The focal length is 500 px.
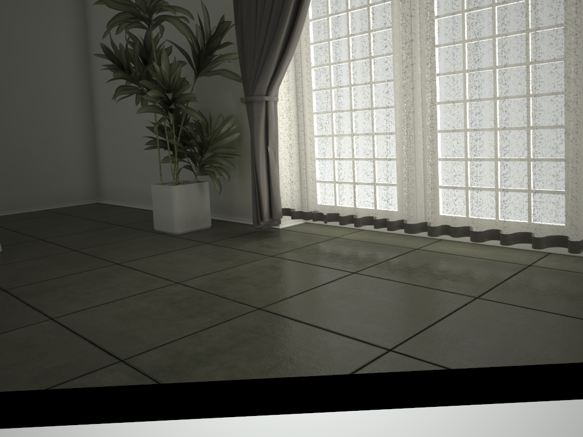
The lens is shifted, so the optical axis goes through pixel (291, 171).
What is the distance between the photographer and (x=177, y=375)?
4.83ft

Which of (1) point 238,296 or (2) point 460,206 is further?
(2) point 460,206

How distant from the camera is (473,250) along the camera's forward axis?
276cm

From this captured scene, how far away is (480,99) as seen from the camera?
2464 mm

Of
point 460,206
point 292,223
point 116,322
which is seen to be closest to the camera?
point 116,322

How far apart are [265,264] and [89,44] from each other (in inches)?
162

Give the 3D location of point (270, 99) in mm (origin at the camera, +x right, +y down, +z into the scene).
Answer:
(-138, -475, 3326)

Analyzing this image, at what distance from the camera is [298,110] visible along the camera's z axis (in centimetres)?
340

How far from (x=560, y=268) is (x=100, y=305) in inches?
82.0

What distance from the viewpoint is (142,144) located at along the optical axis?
5014 mm

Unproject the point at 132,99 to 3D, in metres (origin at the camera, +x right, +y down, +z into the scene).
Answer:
(-1.60, -0.72, 5.06)

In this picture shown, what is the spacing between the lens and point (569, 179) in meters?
2.30

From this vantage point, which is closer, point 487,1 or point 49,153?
point 487,1

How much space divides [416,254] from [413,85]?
0.92 m

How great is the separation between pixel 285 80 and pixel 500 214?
1693mm

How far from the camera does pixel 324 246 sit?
303 cm

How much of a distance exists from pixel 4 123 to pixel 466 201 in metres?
4.59

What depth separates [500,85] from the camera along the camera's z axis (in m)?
2.48

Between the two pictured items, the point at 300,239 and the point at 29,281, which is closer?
the point at 29,281

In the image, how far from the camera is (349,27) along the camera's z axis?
3.09 m

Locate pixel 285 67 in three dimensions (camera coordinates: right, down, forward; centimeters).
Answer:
(-4, -67, 325)

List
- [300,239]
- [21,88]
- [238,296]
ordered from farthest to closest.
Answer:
[21,88]
[300,239]
[238,296]

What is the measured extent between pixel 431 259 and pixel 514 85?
3.13 feet
